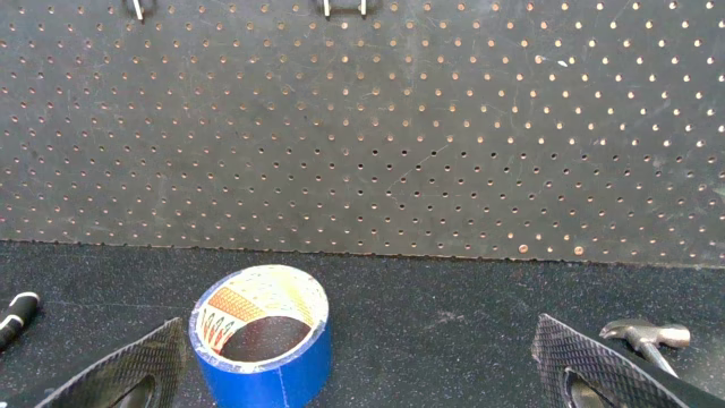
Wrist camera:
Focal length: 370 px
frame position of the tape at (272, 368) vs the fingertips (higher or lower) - Lower
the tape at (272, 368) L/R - Left
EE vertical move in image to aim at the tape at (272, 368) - Down
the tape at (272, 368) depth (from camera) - 207mm
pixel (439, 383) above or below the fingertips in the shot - Below
